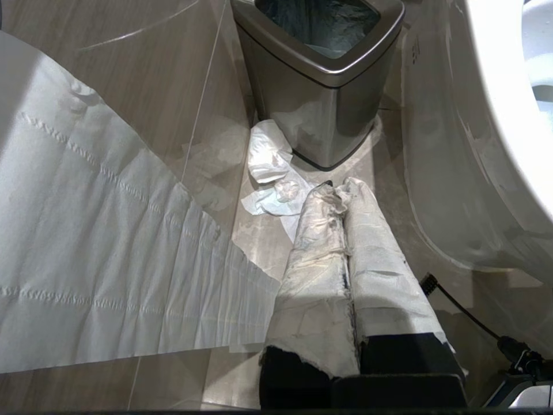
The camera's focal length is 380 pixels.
Please tell me whether the waste bin at (319,98) or pixel (414,234) is farther from the camera.
Answer:
pixel (414,234)
What is the depth value of pixel (15,260)?
Answer:
131 millimeters
distance camera pixel (316,175)
Answer:
795 millimeters
Camera-to-pixel (135,270) range?
Answer:
208 millimeters
quick q: pixel (529,52) under 890 millimeters from the cam? Answer yes or no.
Answer:
yes
Is the separation between pixel (245,185) and the camera under 600 millimeters? Answer yes or no.
Answer:
no
Between pixel (135,270) and the waste bin at (319,98), what's the distance?
Answer:
436 millimeters
I'd like the distance from the camera to pixel (171,212).
Answer:
244 millimeters
